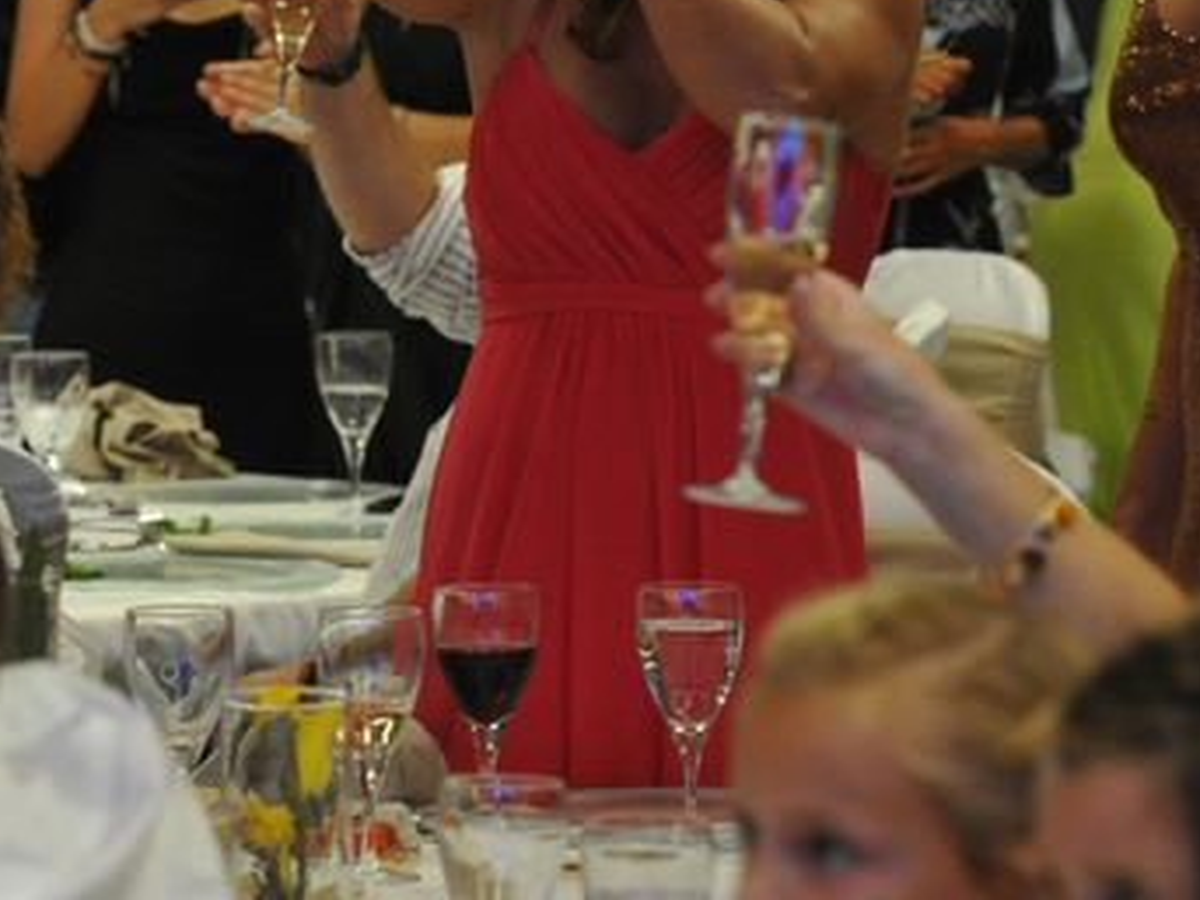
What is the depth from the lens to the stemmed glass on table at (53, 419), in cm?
806.0
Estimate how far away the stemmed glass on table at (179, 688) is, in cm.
517.7
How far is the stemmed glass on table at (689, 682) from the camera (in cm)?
529.8
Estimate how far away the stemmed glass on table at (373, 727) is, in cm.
509.6
